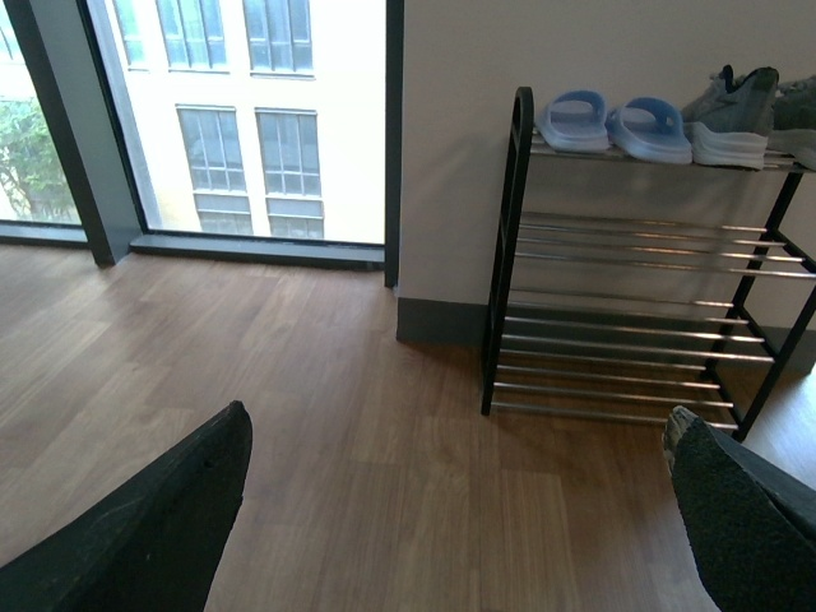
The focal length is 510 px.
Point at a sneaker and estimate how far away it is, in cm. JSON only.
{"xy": [729, 121], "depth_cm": 70.7}
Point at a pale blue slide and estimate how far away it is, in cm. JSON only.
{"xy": [644, 126], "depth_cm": 76.9}
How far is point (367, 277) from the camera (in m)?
1.397
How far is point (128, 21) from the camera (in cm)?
133.9
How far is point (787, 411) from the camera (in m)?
0.965
